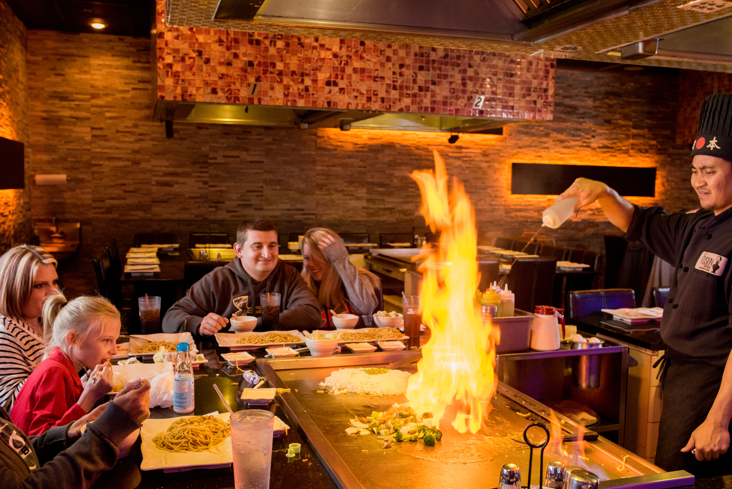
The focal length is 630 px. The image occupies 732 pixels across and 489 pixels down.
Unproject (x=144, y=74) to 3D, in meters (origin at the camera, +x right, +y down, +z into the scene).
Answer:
(-3.01, -2.31, 8.67)

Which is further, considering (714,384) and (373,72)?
(373,72)

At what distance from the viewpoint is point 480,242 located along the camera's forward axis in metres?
10.2

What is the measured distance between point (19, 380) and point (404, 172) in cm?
782

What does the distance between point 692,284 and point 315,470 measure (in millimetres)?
1561

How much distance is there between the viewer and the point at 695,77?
10.6 metres

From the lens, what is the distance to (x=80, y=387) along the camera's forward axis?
2.16m

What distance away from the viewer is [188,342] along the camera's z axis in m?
2.84

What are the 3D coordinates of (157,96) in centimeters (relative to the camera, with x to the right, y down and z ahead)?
(-187, -132, 572)

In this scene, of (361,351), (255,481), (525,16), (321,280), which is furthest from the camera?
(321,280)

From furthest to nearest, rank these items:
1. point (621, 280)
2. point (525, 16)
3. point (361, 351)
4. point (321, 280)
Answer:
point (621, 280) > point (321, 280) > point (361, 351) > point (525, 16)

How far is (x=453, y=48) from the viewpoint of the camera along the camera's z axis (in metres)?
2.41

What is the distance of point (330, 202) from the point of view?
9.47m

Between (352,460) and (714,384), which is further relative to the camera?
(714,384)

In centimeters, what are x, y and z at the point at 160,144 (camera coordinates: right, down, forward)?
(-283, -138, 875)

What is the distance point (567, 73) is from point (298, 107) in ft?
19.9

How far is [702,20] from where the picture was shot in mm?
1618

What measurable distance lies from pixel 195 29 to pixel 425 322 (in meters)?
3.83

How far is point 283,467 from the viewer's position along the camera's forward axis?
1651mm

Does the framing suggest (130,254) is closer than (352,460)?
No

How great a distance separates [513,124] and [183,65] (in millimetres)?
5861

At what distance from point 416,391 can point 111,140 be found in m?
7.58

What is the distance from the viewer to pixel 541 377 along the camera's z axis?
10.7 ft
